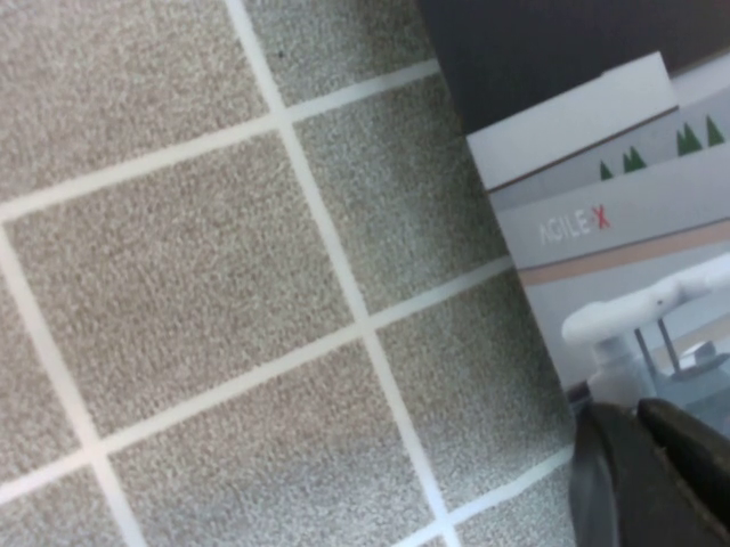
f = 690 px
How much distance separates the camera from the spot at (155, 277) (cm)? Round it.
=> Maybe 11 cm.
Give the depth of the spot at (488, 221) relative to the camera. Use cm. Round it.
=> The spot at (488, 221) sits about 13 cm away.
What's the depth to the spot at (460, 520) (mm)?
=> That's 124 mm.
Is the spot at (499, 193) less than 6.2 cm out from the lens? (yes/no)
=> No.
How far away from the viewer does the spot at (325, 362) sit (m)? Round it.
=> Around 0.12 m.
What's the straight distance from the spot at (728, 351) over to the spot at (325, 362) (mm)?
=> 71 mm
